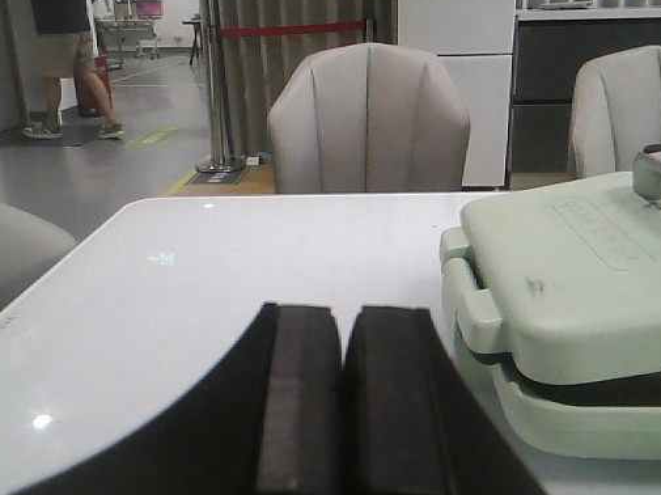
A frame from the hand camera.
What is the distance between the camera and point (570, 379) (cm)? 34 cm
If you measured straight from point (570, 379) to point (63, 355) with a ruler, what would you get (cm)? 40 cm
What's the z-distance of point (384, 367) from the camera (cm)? 10 cm
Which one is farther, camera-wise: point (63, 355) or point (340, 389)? point (63, 355)
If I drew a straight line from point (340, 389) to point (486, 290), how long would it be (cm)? 34 cm
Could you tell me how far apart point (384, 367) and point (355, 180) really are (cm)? 156 cm
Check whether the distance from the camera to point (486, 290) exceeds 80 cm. no
